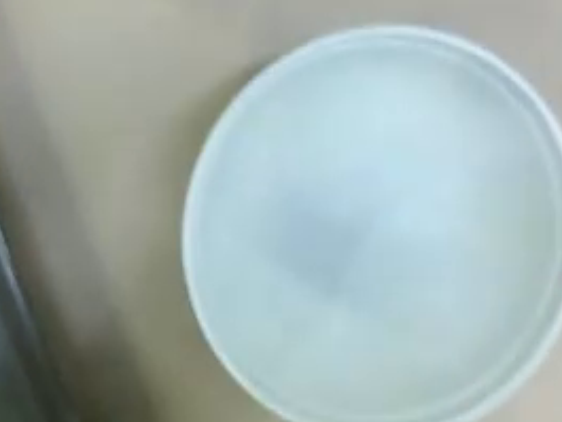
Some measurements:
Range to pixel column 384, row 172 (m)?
Approximately 0.252 m.
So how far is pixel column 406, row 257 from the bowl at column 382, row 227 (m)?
Approximately 0.013 m.
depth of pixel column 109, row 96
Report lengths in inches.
Approximately 9.5 in.
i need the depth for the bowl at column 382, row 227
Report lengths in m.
Approximately 0.254 m.
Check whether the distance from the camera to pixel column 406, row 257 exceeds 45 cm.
No.
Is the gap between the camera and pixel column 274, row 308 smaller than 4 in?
No.
